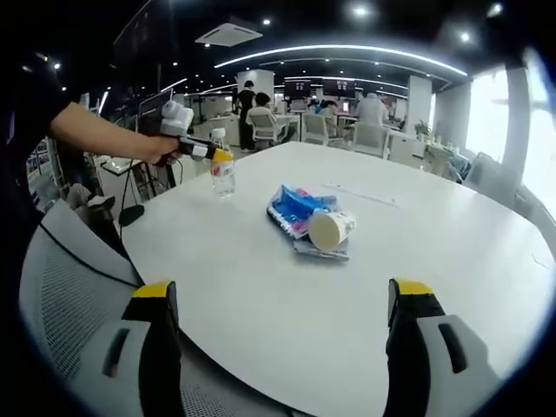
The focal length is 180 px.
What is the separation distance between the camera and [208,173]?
2.352 ft

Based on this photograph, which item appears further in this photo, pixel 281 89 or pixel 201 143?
pixel 281 89

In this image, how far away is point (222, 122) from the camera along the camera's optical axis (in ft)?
14.613

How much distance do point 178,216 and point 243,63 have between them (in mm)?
6167

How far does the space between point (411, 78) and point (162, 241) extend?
6198mm

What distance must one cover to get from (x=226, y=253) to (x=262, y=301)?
133 mm

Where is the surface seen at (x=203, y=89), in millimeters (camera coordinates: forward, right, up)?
(4815, -2560, 3798)

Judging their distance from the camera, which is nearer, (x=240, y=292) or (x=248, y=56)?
(x=240, y=292)

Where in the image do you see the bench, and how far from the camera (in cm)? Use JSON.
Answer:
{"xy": [261, 287], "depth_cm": 28.1}

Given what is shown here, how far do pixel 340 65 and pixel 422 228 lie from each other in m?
6.265

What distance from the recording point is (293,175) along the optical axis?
0.702 metres

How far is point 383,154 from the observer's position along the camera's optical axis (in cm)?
196.2

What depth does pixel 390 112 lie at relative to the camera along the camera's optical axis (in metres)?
4.459

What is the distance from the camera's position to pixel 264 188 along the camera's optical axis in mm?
597

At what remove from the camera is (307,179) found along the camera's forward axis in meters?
0.664

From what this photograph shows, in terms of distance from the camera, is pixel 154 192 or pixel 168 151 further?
pixel 154 192

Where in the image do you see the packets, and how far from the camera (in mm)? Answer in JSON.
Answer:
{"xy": [295, 208], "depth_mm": 407}

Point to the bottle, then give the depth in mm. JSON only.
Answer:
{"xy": [222, 175], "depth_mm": 423}

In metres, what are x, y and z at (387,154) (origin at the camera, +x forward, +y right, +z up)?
(1.961, 1.320, 0.631)

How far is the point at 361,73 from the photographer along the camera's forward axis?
14.275ft

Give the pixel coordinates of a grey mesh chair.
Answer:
(61, 295)
